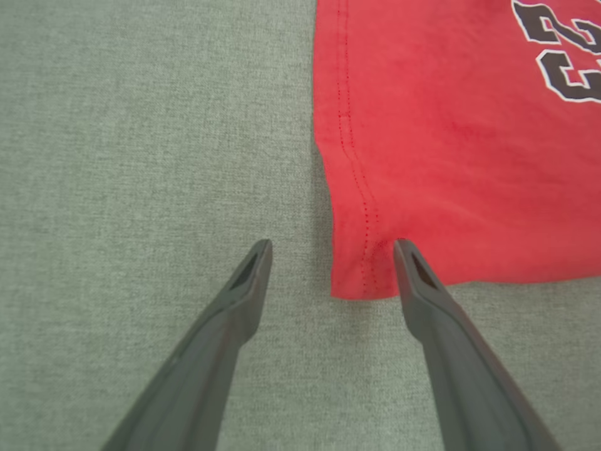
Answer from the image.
the spot at pixel column 87, row 282 camera range: 11.7 cm
the spot at pixel column 379, row 58 vs the spot at pixel column 81, row 219 closest: the spot at pixel column 81, row 219
depth reading for the spot at pixel column 424, row 136: 14.1 cm
the spot at pixel column 228, row 80 z distance from camera: 14.3 cm
camera range gap the spot at pixel column 563, row 35 over the spot at pixel column 370, row 112: 3.8 cm
the spot at pixel column 424, row 136–the spot at pixel column 370, row 112 distance: 2.9 cm
